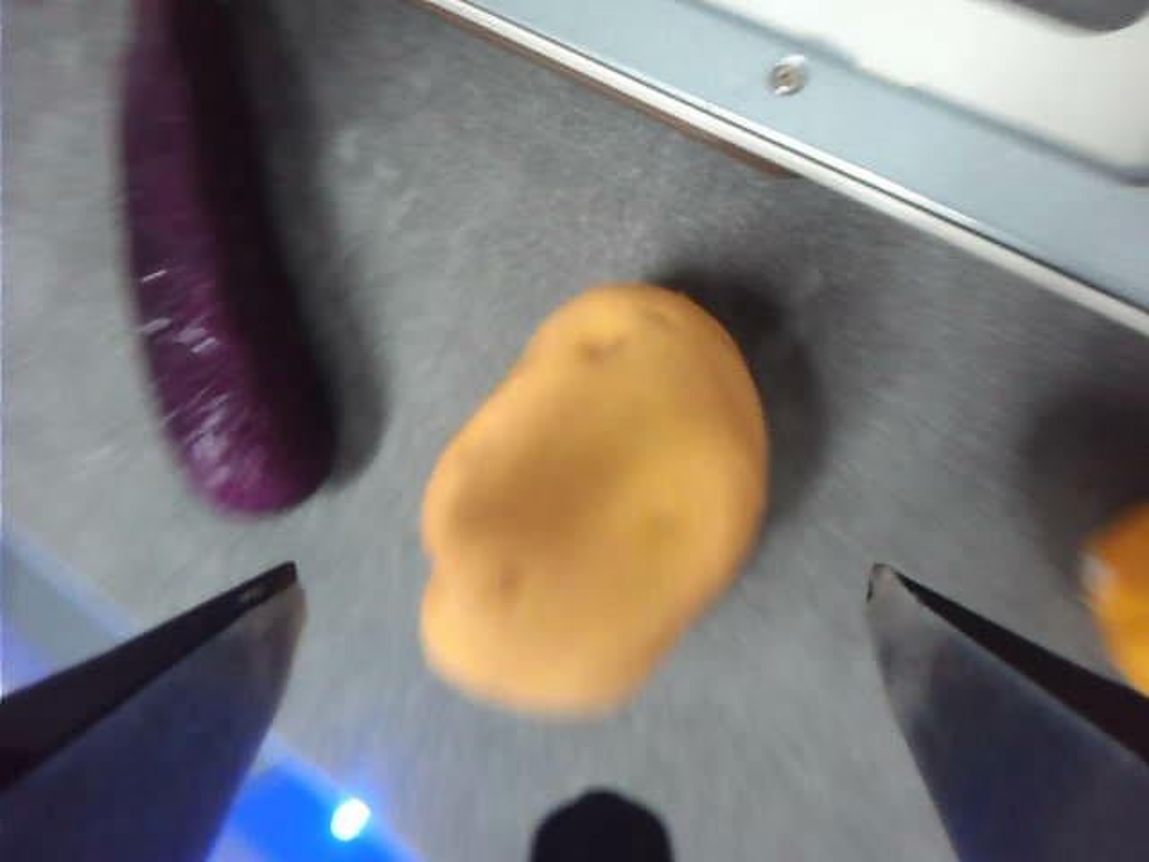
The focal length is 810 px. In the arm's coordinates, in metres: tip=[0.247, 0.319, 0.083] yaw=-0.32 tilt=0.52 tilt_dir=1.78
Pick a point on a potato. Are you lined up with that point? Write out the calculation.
Potato: pixel (596, 501)
Going straight down, the gripper lands at: (609, 576)
Offset right in the picture: about -0.003 m
Offset up in the picture: about 0.014 m
Picture right, in the arm's axes = (cos(yaw), sin(yaw)) = (cos(-0.32), sin(-0.32)) = (0.949, -0.315)
Picture up, in the arm's axes = (-sin(yaw), cos(yaw)) = (0.315, 0.949)
Move = offset right * picture right + offset up * picture up = -0.003 * (0.949, -0.315) + 0.014 * (0.315, 0.949) = (0.002, 0.014) m
Target = tip + move = (0.247, 0.319) + (0.002, 0.014) = (0.249, 0.333) m
Length of the move = sqrt(0.002^2 + 0.014^2) = 0.014 m
Lined up (within 0.02 m)? 0.014 < 0.02, so yes
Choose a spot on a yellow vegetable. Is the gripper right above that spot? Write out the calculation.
Yellow vegetable: pixel (1119, 548)
Going straight down, the gripper lands at: (609, 576)
Offset right in the picture: about 0.091 m
Offset up in the picture: about 0.006 m
Picture right, in the arm's axes = (cos(yaw), sin(yaw)) = (cos(-0.32), sin(-0.32)) = (0.949, -0.315)
Picture up, in the arm's axes = (-sin(yaw), cos(yaw)) = (0.315, 0.949)
Move = offset right * picture right + offset up * picture up = 0.091 * (0.949, -0.315) + 0.006 * (0.315, 0.949) = (0.088, -0.023) m
Target = tip + move = (0.247, 0.319) + (0.088, -0.023) = (0.335, 0.296) m
Length of the move = sqrt(0.088^2 + (-0.023)^2) = 0.091 m
Lined up (within 0.02 m)? 0.091 >= 0.02, so no
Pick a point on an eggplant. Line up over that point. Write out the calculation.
Eggplant: pixel (237, 381)
Going straight down, the gripper lands at: (609, 576)
Offset right in the picture: about -0.097 m
Offset up in the picture: about 0.042 m
Picture right, in the arm's axes = (cos(yaw), sin(yaw)) = (cos(-0.32), sin(-0.32)) = (0.949, -0.315)
Picture up, in the arm's axes = (-sin(yaw), cos(yaw)) = (0.315, 0.949)
Move = offset right * picture right + offset up * picture up = -0.097 * (0.949, -0.315) + 0.042 * (0.315, 0.949) = (-0.079, 0.070) m
Target = tip + move = (0.247, 0.319) + (-0.079, 0.070) = (0.168, 0.389) m
Length of the move = sqrt((-0.079)^2 + 0.070^2) = 0.106 m
Already lined up (within 0.02 m)? 0.106 >= 0.02, so no
